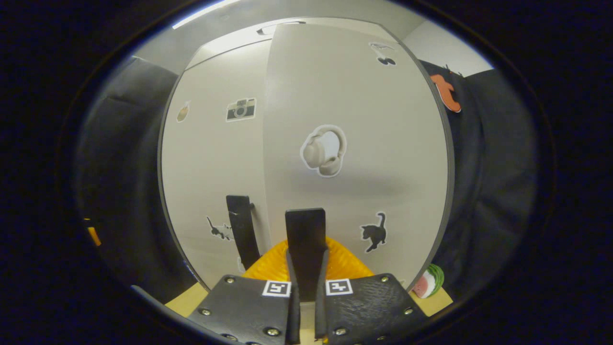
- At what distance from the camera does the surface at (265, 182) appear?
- ~16.5 cm
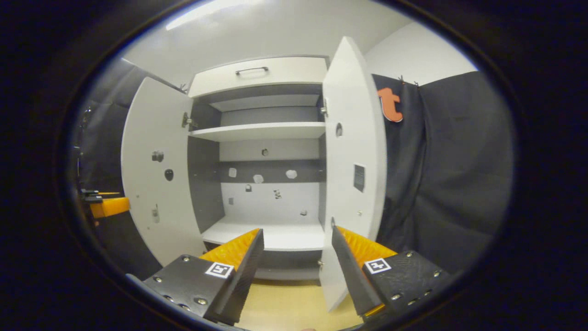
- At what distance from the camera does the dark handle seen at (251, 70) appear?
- ~38.6 cm
